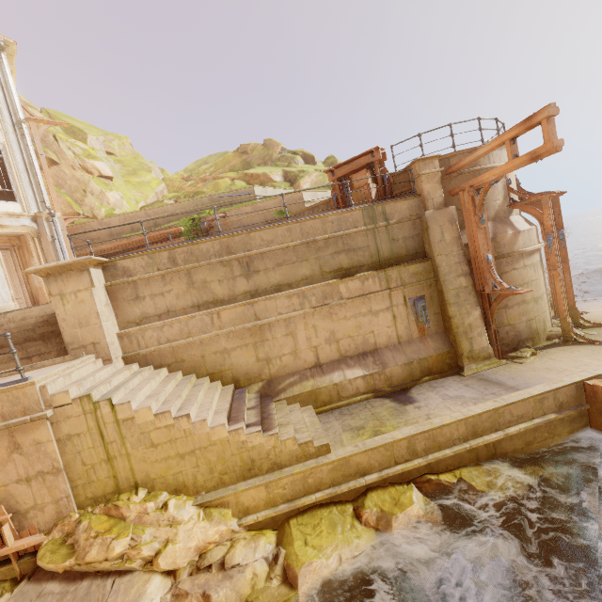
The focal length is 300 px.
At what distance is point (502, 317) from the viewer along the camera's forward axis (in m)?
10.1

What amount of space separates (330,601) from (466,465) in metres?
4.20

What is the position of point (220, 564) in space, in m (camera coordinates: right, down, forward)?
(-1.60, 5.25, 5.99)

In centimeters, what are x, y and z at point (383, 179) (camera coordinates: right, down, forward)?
(300, -445, 1098)

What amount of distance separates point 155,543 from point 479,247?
11.2 metres

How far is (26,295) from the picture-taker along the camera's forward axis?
1588 cm

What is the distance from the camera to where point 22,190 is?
14.5 meters

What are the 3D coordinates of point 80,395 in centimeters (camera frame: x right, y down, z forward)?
(-454, 194, 619)

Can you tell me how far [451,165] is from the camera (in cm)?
1015

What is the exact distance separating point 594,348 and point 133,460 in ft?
42.7

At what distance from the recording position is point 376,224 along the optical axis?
9727 mm

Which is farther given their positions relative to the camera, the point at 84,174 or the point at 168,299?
the point at 84,174

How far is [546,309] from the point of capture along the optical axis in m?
10.8

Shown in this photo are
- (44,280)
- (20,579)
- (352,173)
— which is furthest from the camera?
(352,173)

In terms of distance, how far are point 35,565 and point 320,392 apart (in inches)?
282

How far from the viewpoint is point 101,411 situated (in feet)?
20.4

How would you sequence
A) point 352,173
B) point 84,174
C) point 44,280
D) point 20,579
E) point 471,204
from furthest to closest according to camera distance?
point 84,174, point 352,173, point 471,204, point 44,280, point 20,579

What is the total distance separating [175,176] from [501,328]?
30.0 meters

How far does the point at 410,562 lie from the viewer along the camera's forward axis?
6.33m

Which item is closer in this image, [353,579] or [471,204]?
[353,579]

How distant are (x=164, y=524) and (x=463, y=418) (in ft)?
22.8

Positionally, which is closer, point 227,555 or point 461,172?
point 227,555

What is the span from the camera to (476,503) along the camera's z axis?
6.71 meters
